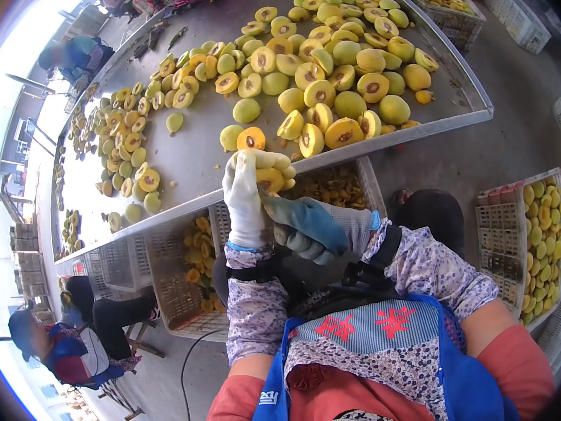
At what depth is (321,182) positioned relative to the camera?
0.676 meters

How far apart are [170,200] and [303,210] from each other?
0.372 m

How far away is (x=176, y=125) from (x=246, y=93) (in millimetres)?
209

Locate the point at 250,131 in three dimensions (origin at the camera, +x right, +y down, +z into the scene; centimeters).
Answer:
(-5.7, -15.0, 39.0)

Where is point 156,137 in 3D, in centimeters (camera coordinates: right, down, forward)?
(-35.5, -20.5, 51.9)

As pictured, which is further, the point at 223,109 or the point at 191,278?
the point at 191,278

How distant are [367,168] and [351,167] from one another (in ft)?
0.675

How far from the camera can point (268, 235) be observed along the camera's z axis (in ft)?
1.073

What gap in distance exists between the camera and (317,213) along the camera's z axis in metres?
0.261

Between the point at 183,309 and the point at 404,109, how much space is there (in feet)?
3.162

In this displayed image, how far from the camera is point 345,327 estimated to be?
241mm

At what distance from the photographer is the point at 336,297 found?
0.353m

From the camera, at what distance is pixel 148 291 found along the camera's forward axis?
0.941 meters

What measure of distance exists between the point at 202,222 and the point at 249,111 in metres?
0.522

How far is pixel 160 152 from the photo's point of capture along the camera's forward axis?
506 millimetres

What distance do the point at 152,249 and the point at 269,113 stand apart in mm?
619

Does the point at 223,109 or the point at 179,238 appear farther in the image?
the point at 179,238

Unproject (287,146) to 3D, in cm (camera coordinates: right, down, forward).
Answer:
(1.3, -12.4, 40.7)

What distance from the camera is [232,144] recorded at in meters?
0.415

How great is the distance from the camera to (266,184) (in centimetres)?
30.5
